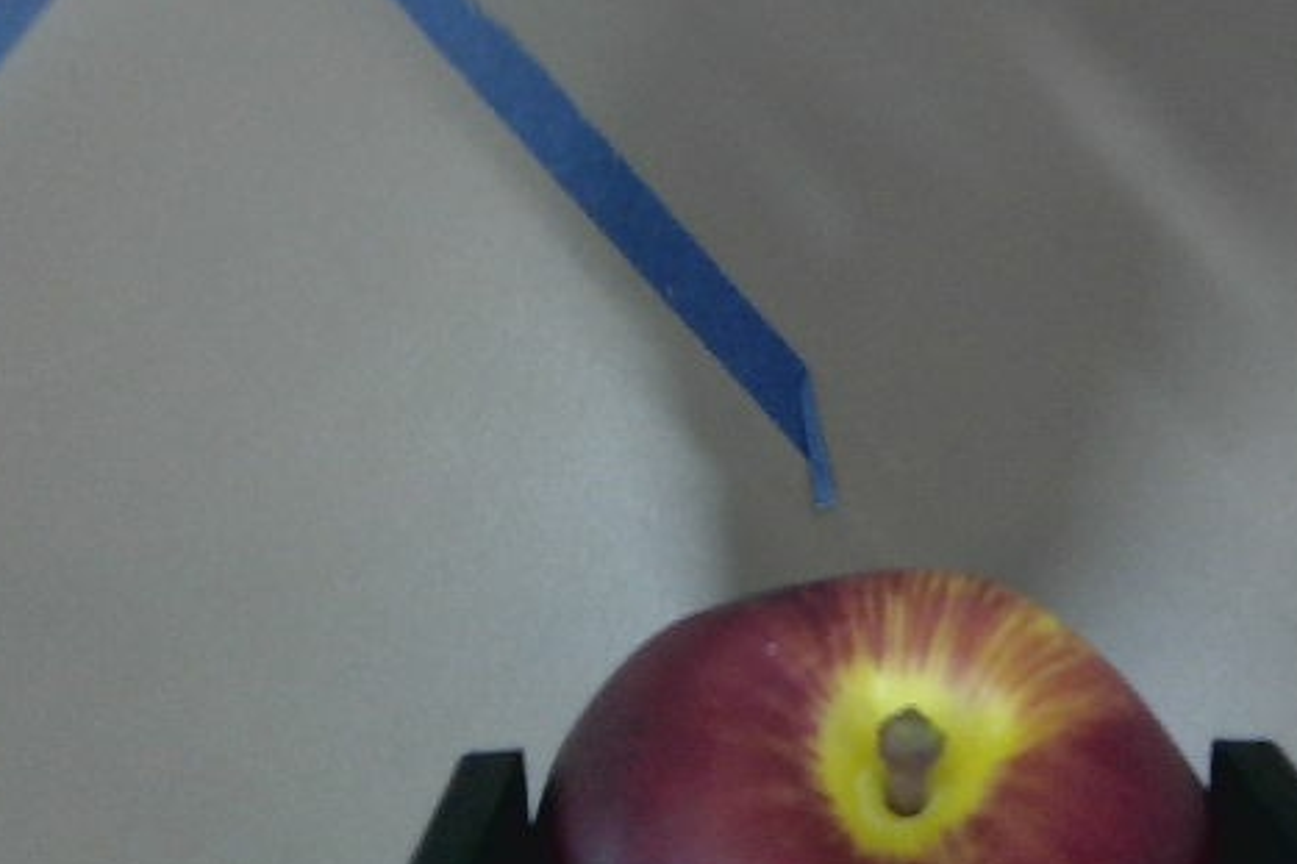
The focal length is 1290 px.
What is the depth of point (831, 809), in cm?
13.0
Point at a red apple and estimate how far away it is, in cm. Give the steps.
Pixel: (887, 782)
Edge pixels: (548, 780), (1198, 780)
Size in pixels = 1198 − 548 = 650 px
Actual size ≈ 7.1 cm
Depth = focal length × actual size ÷ size in pixels = 1290 × 7.1 ÷ 650 = 14.1 cm
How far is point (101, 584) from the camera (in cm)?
23.0
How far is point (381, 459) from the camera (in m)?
0.223
